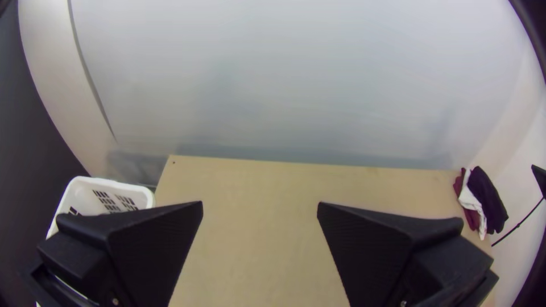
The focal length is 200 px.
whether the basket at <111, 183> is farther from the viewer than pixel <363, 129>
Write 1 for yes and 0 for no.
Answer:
0
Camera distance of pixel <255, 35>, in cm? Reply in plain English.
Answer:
The distance from the camera to pixel <255, 35> is 39.9 cm.
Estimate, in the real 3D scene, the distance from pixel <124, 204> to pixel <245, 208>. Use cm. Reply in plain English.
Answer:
The distance separating pixel <124, 204> and pixel <245, 208> is roughly 40.3 cm.
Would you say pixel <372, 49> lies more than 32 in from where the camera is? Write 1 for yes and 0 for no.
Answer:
0
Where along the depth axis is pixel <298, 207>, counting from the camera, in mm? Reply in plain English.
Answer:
The z-distance from the camera to pixel <298, 207> is 442 mm.
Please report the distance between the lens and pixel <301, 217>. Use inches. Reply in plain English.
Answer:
The depth of pixel <301, 217> is 16.7 in.
